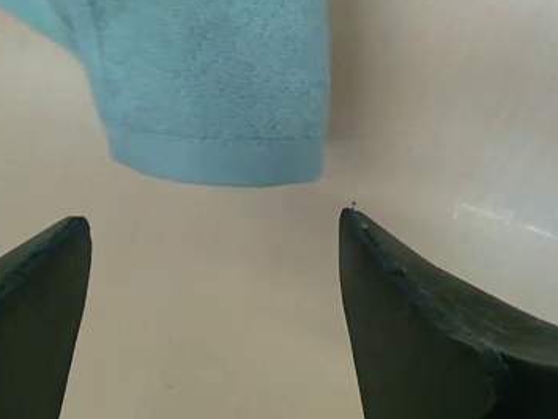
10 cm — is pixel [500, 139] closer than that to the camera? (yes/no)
No

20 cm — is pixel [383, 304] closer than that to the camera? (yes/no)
Yes

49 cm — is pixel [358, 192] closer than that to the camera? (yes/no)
Yes

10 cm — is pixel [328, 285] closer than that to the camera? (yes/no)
No

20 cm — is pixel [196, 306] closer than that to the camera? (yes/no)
No

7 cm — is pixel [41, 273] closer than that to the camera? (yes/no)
No

